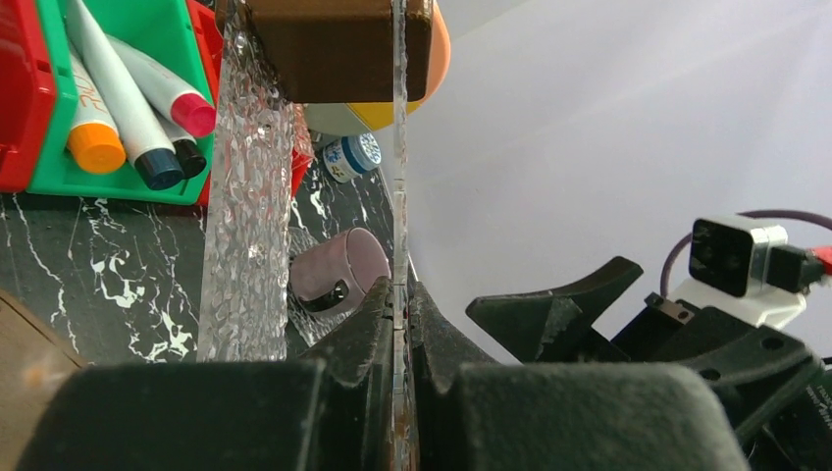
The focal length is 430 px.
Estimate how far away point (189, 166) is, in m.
0.332
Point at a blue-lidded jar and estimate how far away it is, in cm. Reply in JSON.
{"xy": [350, 156], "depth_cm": 62.8}
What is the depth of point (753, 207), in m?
0.647
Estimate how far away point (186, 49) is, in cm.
35.5
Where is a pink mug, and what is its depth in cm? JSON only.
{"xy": [337, 270], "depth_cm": 44.2}
